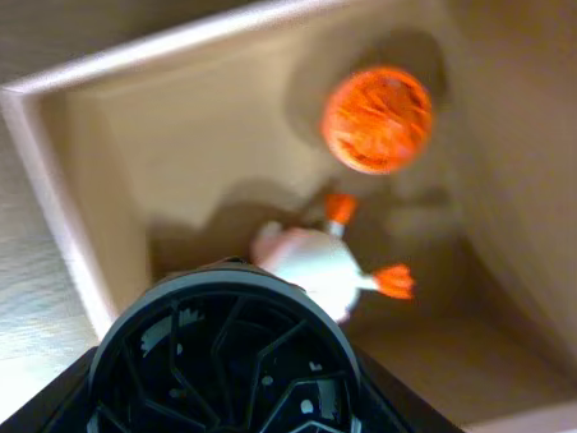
Is the orange ribbed disc @ x=375, y=125's width under 2.9 cm? Format: JSON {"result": false}
Range to the orange ribbed disc @ x=375, y=125 in cm? Format: JSON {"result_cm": 20.3}
